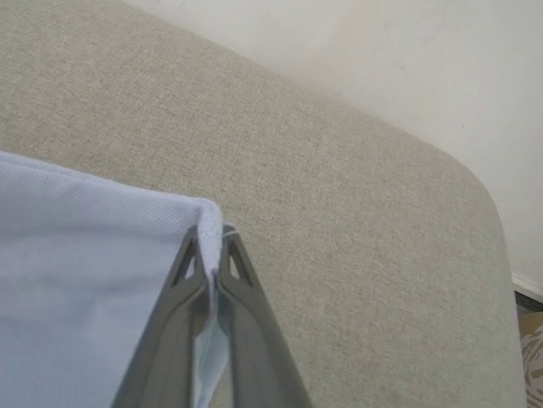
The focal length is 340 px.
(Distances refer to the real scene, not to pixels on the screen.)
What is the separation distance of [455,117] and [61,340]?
1.685ft

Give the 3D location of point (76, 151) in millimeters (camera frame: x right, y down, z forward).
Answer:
(-125, -34, 198)

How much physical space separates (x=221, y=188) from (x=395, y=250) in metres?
0.143

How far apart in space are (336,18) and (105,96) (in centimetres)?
29.5

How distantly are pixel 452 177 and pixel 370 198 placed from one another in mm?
121

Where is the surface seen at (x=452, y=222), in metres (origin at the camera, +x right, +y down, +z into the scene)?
(0.158, 0.016, 0.327)

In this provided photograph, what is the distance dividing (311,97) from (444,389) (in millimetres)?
254

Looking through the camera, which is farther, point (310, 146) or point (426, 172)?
point (426, 172)

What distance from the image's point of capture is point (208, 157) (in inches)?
9.47

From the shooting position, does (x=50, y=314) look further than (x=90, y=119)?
No

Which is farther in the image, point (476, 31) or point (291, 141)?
point (476, 31)

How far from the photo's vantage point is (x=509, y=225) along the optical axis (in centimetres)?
63.4

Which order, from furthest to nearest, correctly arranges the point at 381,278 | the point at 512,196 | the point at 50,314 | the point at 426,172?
1. the point at 512,196
2. the point at 426,172
3. the point at 381,278
4. the point at 50,314

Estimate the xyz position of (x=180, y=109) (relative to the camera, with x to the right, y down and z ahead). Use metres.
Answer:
(-0.070, -0.074, 0.252)

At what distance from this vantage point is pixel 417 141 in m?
0.372

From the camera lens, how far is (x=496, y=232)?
1.166 feet

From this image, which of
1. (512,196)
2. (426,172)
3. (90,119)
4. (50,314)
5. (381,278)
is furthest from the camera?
(512,196)

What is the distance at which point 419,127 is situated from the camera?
1.680 ft

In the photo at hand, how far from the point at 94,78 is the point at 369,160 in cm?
24.2

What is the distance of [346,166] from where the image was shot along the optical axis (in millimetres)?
299

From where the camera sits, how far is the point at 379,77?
0.456 m

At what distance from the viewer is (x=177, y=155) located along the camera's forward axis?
0.230 m

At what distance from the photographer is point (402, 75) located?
1.469ft
